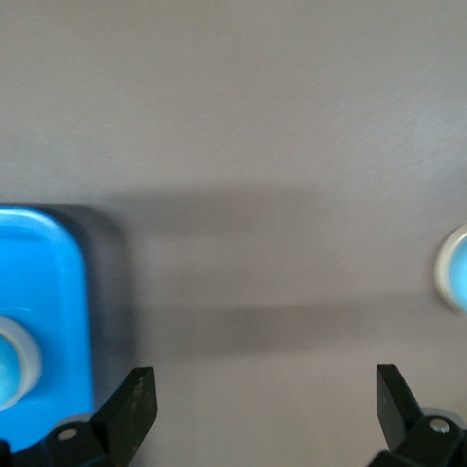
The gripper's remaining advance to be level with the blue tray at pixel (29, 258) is 8.9 cm.
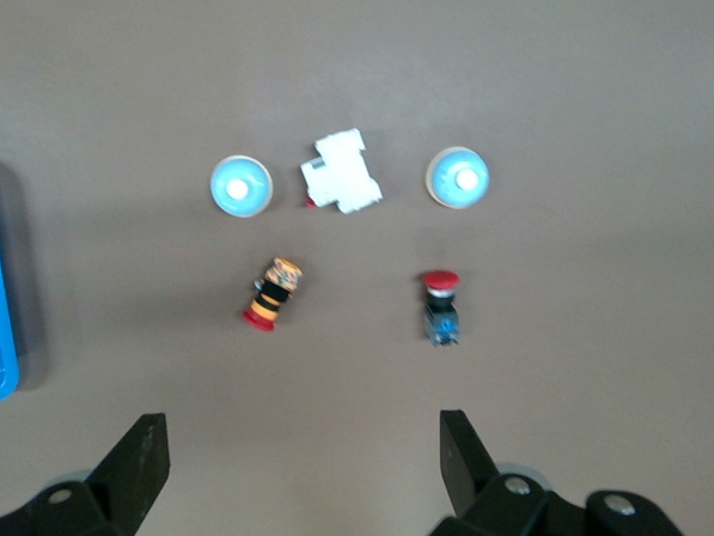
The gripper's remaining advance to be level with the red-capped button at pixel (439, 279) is 34.4 cm.
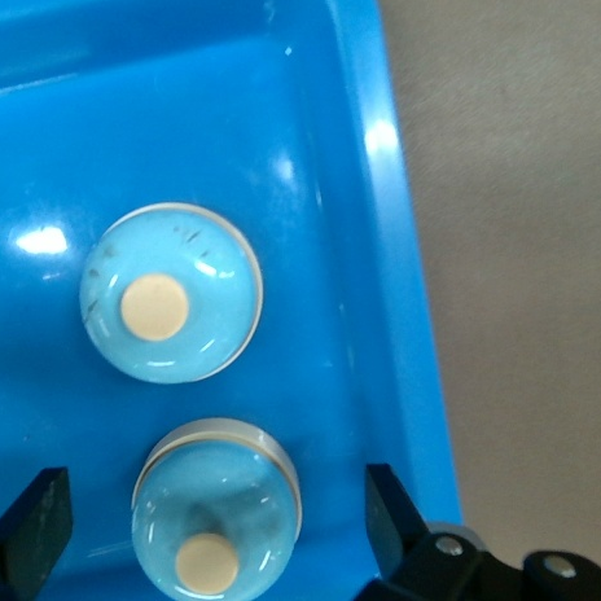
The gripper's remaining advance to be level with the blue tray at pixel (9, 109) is 3.6 cm.
